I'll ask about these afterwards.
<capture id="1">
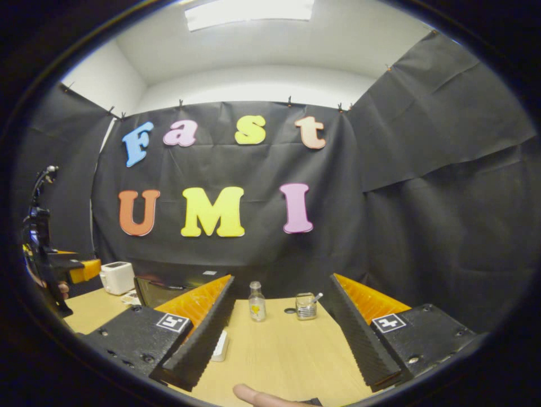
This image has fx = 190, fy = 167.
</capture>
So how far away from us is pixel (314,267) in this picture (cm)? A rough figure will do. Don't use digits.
ninety-one centimetres
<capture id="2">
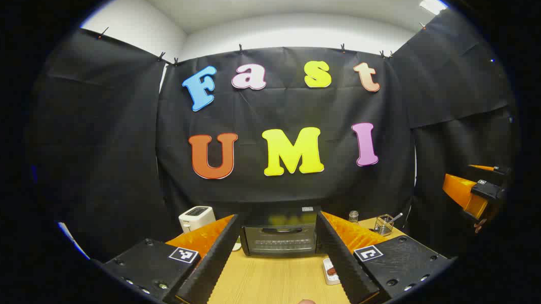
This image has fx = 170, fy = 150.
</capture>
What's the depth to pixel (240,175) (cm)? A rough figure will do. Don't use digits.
ninety-two centimetres
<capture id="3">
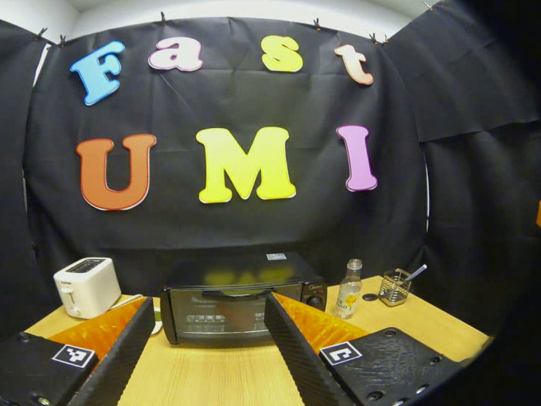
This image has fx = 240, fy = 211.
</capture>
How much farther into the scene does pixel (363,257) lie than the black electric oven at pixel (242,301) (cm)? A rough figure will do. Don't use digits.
forty-nine centimetres
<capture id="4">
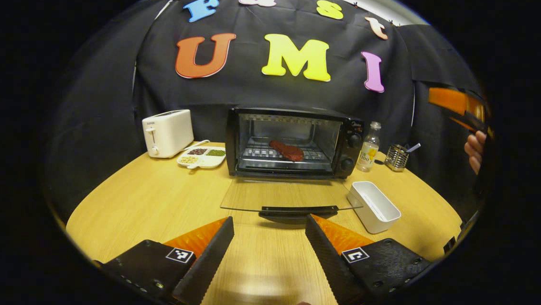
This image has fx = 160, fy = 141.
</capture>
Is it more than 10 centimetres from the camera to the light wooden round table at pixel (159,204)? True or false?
true
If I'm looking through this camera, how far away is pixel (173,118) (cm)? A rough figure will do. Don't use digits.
forty-five centimetres
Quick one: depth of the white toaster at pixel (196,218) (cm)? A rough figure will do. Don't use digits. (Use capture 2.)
sixty-five centimetres
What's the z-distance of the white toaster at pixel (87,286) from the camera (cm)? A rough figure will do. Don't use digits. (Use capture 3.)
forty-four centimetres
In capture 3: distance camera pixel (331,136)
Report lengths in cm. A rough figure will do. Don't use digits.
eighty-eight centimetres
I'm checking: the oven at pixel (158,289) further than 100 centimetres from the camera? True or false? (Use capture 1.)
false
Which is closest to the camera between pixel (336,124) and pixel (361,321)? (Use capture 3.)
pixel (361,321)
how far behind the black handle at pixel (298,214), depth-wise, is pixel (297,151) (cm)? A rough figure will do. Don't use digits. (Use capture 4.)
twenty-one centimetres
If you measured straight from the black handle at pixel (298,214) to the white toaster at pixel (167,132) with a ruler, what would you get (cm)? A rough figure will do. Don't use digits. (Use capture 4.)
forty-nine centimetres
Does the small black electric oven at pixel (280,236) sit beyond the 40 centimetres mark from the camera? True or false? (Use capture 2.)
true
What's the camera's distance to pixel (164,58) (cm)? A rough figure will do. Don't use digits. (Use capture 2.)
eighty-seven centimetres
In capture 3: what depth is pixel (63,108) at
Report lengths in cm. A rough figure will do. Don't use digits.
fifty-nine centimetres
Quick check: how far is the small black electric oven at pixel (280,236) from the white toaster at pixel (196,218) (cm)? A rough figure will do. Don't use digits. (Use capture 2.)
forty centimetres
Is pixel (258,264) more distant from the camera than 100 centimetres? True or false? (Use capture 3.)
false
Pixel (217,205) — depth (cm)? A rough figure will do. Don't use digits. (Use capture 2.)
ninety-one centimetres
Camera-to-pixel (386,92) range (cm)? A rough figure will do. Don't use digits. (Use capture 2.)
eighty-five centimetres
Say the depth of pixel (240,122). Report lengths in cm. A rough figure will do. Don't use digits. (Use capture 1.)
one hundred six centimetres
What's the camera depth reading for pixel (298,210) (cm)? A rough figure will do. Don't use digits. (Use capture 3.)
eighty-five centimetres
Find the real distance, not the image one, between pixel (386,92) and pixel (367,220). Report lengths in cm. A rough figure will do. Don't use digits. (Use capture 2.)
ninety-eight centimetres
